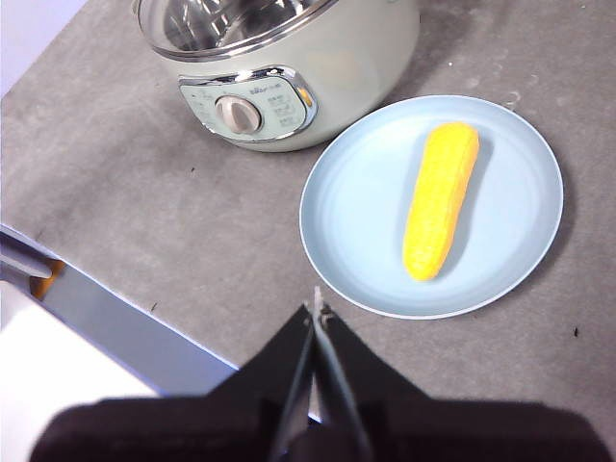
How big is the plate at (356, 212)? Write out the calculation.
Actual span ≈ 20.1 cm
Edges: (299, 207), (563, 207)
Span in the image = 563 - 299 = 264 px
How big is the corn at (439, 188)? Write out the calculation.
Actual span ≈ 13.0 cm
Edges: (414, 280), (459, 121)
Span in the image = sqrt((459 - 414)^2 + (280 - 121)^2) = 165 px
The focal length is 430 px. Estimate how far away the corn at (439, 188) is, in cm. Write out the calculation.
Distance from the camera = focal length * actual span / span in the image = 430 * 13.0 / 165 = 33.9 cm
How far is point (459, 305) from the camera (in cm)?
30.1
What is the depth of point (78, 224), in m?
0.511
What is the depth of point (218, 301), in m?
0.392
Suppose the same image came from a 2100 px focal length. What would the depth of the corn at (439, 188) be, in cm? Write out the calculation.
Distance from the camera = focal length * actual span / span in the image = 2100 * 13.0 / 165 = 165.5 cm
